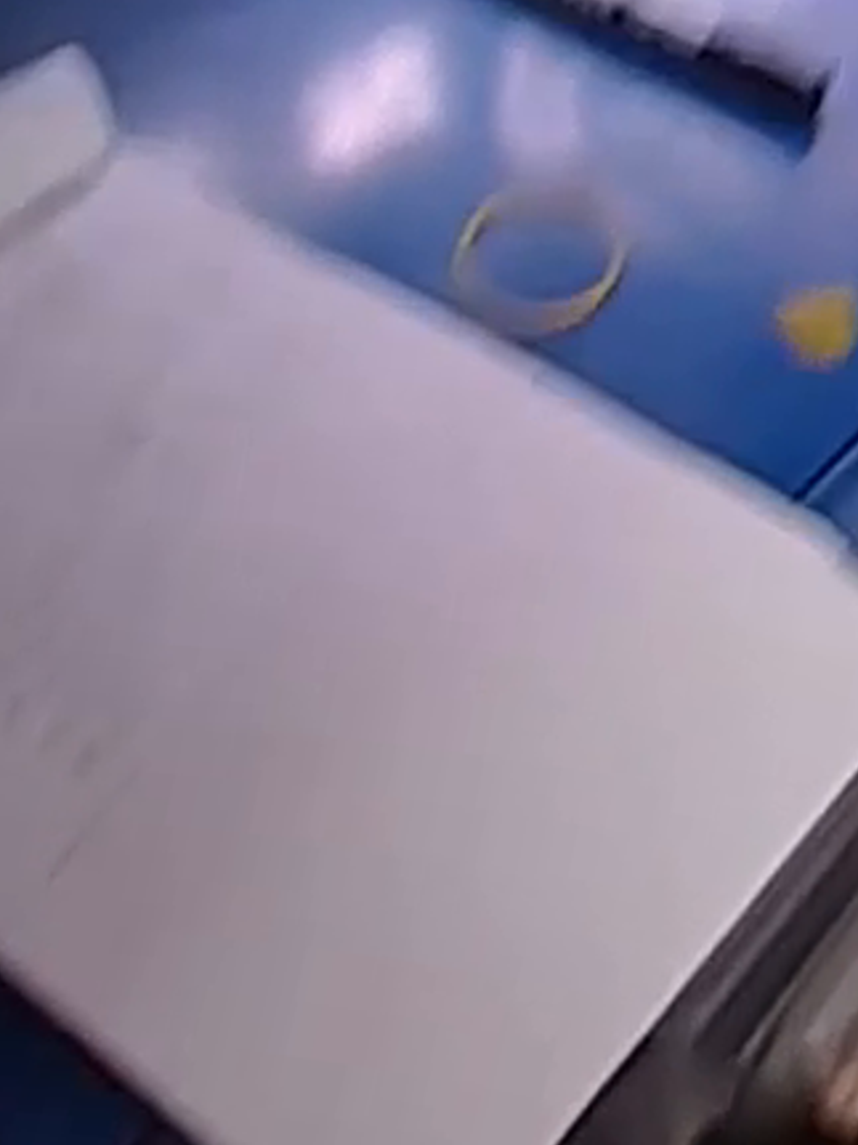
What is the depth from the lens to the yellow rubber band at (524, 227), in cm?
57.0
